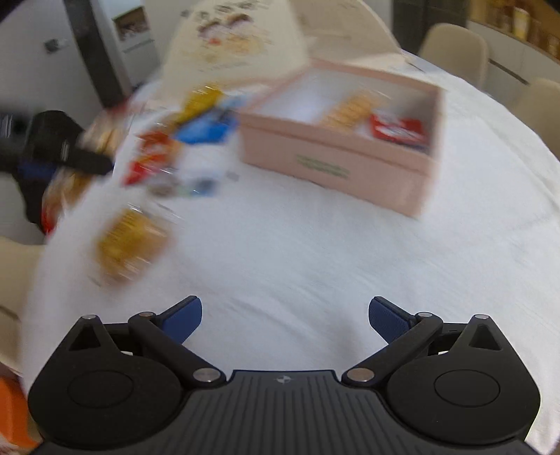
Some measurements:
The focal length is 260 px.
Q1. Need the farther of the point at (238,96) and the white tablecloth at (315,252) from the camera. Reply in plain English.
A1. The point at (238,96) sits farther back.

Q2. Locate a red packet with one point.
A2. (397,130)

Q3. Depth of the cracker packet at (350,107) from the viewer? A rough figure will do. Reply in plain English.
A3. It's about 30 centimeters away.

Q4. Relative to the camera, is the point at (428,287) farther off than the point at (321,25)?
A4. nope

